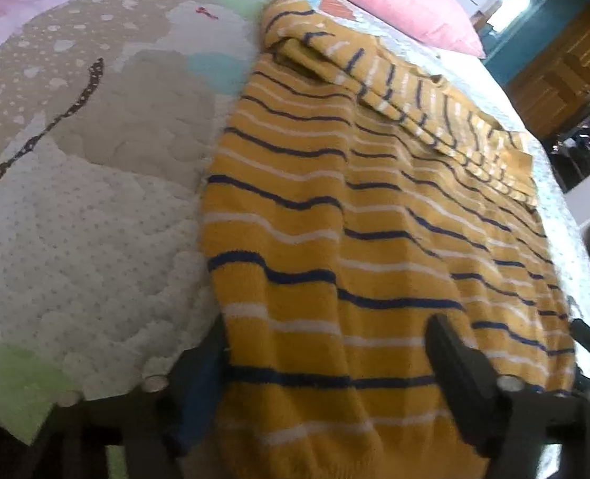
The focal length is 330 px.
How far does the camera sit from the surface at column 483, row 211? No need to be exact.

About 11 inches from the camera.

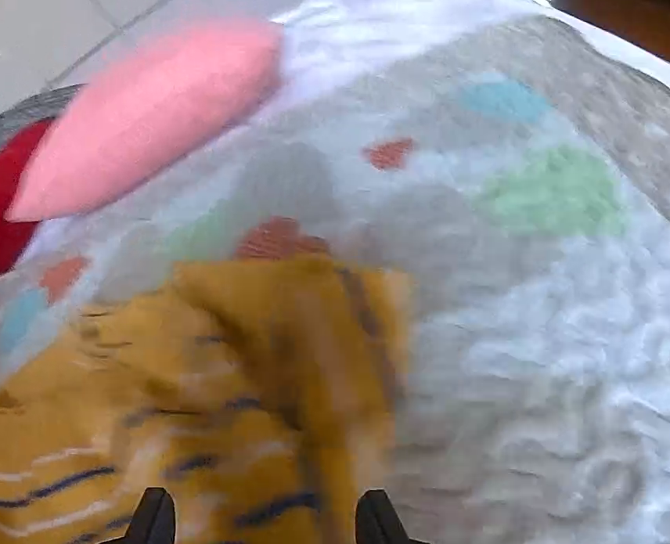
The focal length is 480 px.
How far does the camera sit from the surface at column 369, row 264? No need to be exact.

About 11 inches from the camera.

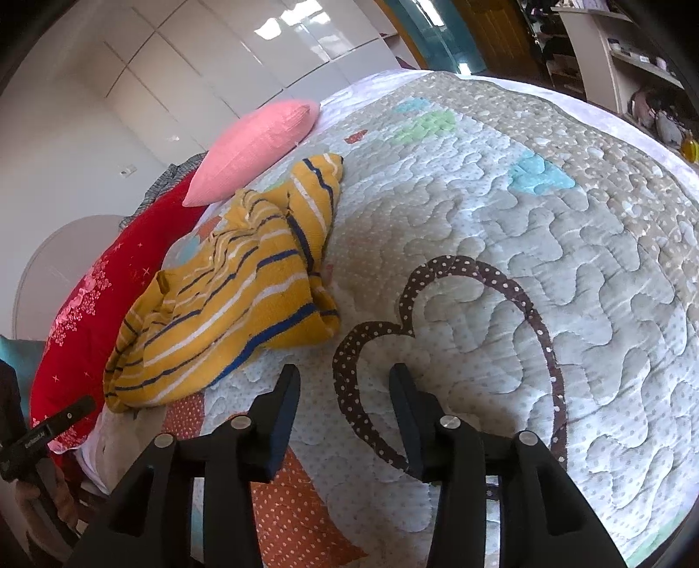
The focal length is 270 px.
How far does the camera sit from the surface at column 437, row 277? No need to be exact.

About 5 inches from the camera.

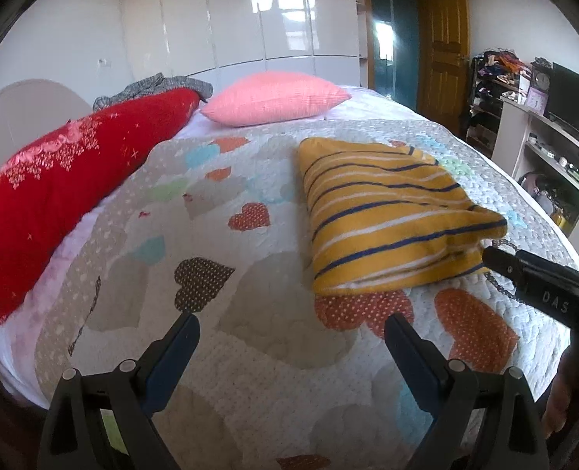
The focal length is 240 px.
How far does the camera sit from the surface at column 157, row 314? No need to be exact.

About 8 inches from the camera.

